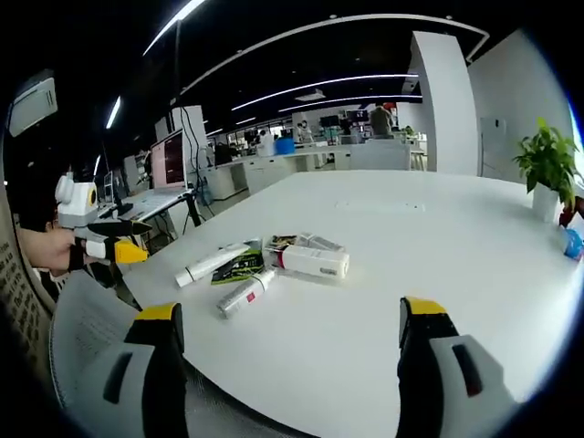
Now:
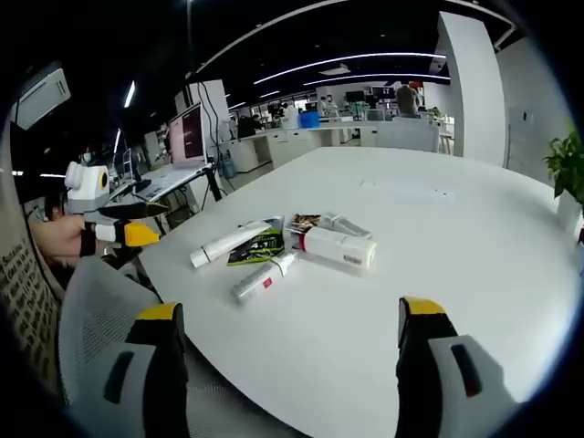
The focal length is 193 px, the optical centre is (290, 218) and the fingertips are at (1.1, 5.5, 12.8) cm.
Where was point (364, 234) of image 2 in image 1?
[337, 249]
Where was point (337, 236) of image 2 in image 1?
[312, 252]
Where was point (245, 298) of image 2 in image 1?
[231, 312]
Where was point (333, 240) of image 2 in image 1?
[309, 256]
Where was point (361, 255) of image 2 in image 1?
[336, 266]
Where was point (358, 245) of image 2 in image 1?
[332, 258]
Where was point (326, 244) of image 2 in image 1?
[303, 259]
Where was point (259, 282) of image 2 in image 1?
[243, 296]
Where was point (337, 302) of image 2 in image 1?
[317, 310]
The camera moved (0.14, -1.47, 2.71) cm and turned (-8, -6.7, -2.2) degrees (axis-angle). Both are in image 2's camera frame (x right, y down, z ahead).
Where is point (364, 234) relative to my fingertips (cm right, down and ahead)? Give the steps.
In image 1: (337, 249)
Lens distortion: small
With the camera's turn undone = (337, 249) rotated by (8, 6.7, 2.2) degrees = (360, 225)
Parallax in y = 225 - 234 = -9 px, too small to triangulate
Estimated depth ~ 31.3 cm
Right of the camera ~ 12.7 cm
Down from the camera ~ 2.9 cm
From the fingertips = (right, down, depth) - fingertips = (12.7, 2.9, 31.3) - (1.1, 5.5, 12.8) = (11.6, -2.6, 18.5) cm
Would the fingertips close on that exact spot? no
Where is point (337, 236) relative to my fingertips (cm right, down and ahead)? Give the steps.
In image 1: (312, 252)
Lens distortion: small
With the camera's turn undone = (312, 252) rotated by (8, 6.7, 2.2) degrees = (334, 226)
Parallax in y = 226 - 236 = -10 px
Pixels from centre = 226 - 218 = 8 px
Depth = (focal length * move down - pixels from centre * move ahead) / parallax = (193 * (-1.47) - 8 * 2.71) / (-10) = (-283.71 - 21.68) / (-10) = -305.39 / (-10) = 30.5 cm
Right of the camera ~ 7.6 cm
Down from the camera ~ 3.0 cm
From the fingertips = (right, down, depth) - fingertips = (7.6, 3.0, 30.5) - (1.1, 5.5, 12.8) = (6.5, -2.5, 17.7) cm
Would the fingertips close on that exact spot? no
